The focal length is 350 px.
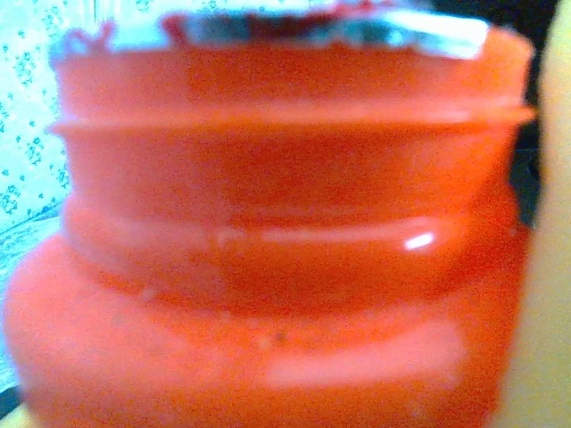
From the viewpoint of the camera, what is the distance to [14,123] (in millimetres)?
520

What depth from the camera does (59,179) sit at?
0.64 m

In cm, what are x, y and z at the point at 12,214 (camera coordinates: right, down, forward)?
(-45.0, 0.0, 56.2)

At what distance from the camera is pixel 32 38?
0.51 metres

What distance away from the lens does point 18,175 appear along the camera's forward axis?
55.2cm

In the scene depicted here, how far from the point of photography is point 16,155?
53.9 centimetres

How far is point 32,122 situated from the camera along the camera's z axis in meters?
0.55

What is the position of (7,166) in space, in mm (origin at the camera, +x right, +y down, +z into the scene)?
(-433, -74, 530)

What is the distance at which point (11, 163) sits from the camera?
534mm

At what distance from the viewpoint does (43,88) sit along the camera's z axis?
1.811ft

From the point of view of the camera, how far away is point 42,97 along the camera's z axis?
1.819ft
